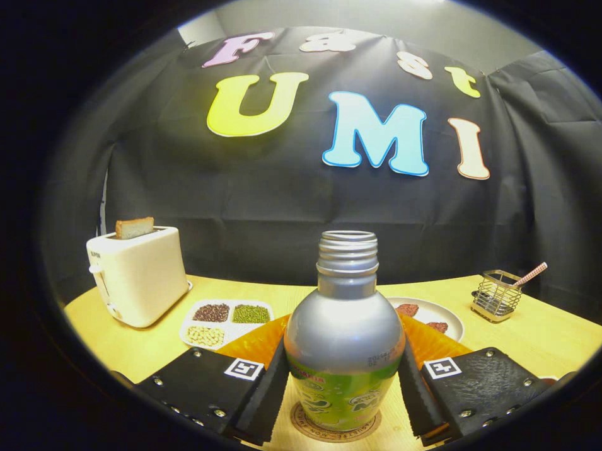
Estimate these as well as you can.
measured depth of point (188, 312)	303 mm
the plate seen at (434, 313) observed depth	285 mm
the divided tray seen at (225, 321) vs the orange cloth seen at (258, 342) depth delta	194 mm
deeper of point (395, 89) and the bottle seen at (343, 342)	point (395, 89)
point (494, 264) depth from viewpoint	536 mm
